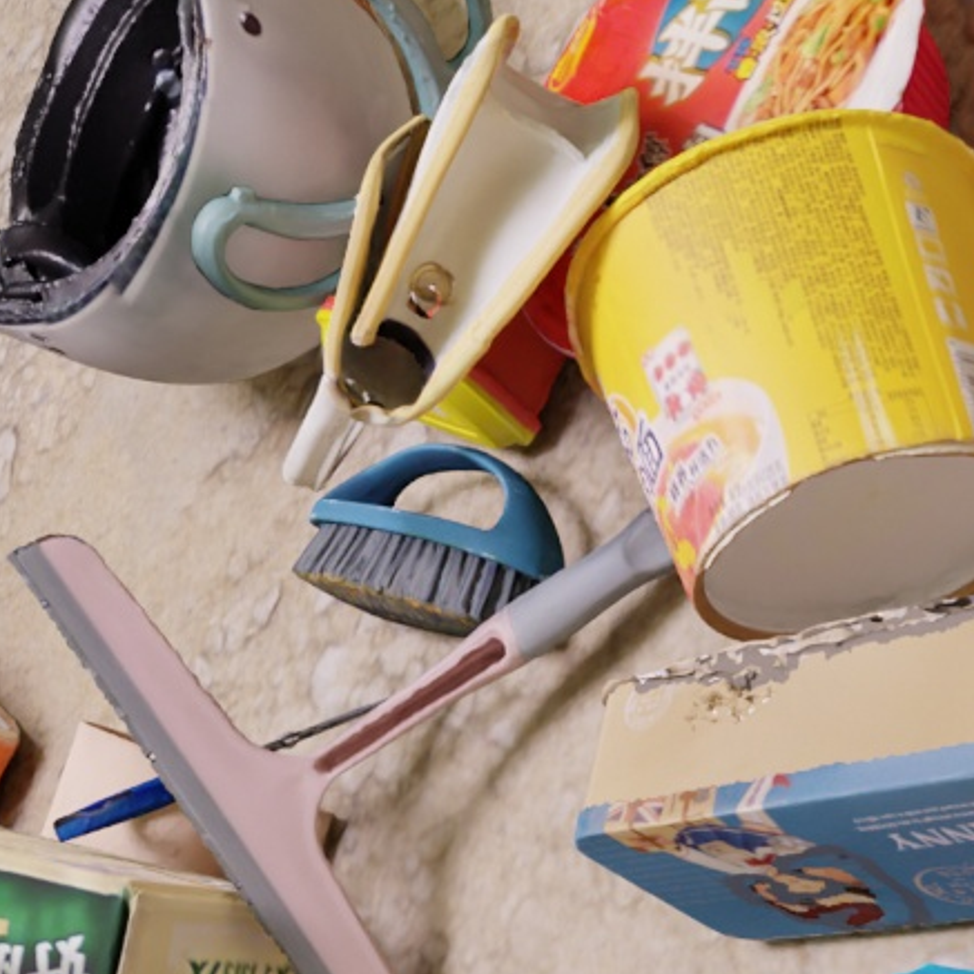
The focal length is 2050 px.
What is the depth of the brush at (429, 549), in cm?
79.6
